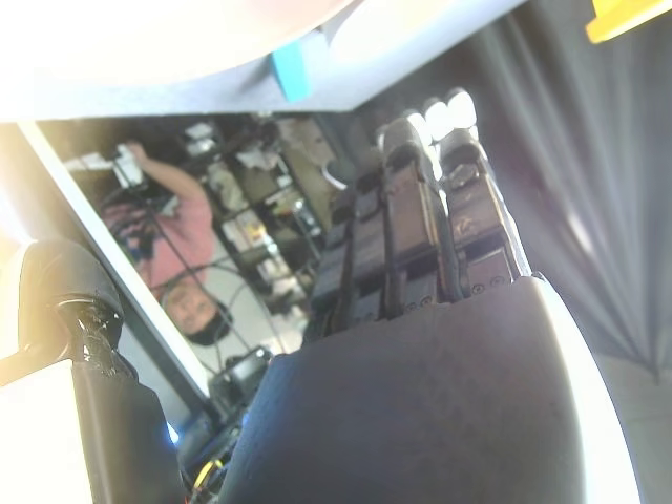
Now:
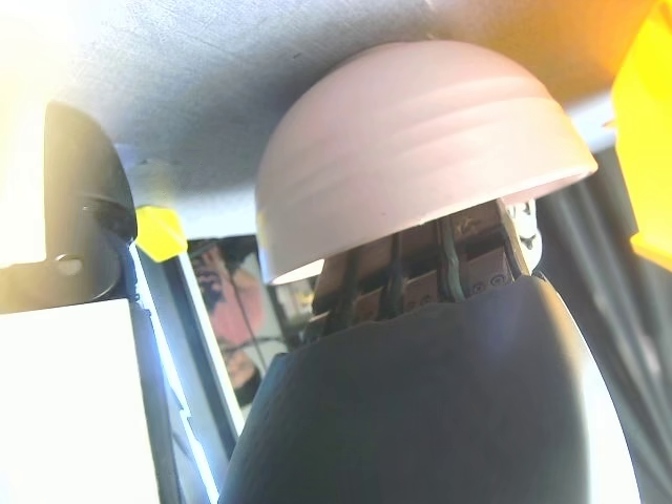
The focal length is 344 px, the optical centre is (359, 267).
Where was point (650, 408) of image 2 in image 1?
[602, 276]
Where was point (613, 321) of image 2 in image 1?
[564, 197]
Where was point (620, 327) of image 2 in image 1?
[570, 201]
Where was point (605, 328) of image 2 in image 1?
[556, 205]
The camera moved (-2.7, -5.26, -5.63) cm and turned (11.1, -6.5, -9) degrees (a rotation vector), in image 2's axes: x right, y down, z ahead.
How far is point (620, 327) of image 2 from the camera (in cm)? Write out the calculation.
In image 1: (570, 201)
Lens distortion: small
With the camera's turn undone = (570, 201) rotated by (-11.1, 6.5, 9) degrees = (629, 305)
Parallax in y = 305 - 327 = -22 px
Pixels from centre = 305 - 267 = 38 px
Depth = (focal length · move down - pixels from centre · move ahead) / parallax = (344 · (-5.26) - 38 · (-5.63)) / (-22) = (-1809.44 - (-213.94)) / (-22) = -1595.5 / (-22) = 72.5 cm
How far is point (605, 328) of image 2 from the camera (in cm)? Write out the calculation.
In image 1: (556, 205)
Lens distortion: small
With the camera's turn undone = (556, 205) rotated by (-11.1, 6.5, 9) degrees = (612, 307)
Parallax in y = 307 - 328 = -21 px
Pixels from centre = 307 - 267 = 40 px
Depth = (focal length · move down - pixels from centre · move ahead) / parallax = (344 · (-5.26) - 40 · (-5.63)) / (-21) = (-1809.44 - (-225.2)) / (-21) = -1584.24 / (-21) = 75.4 cm
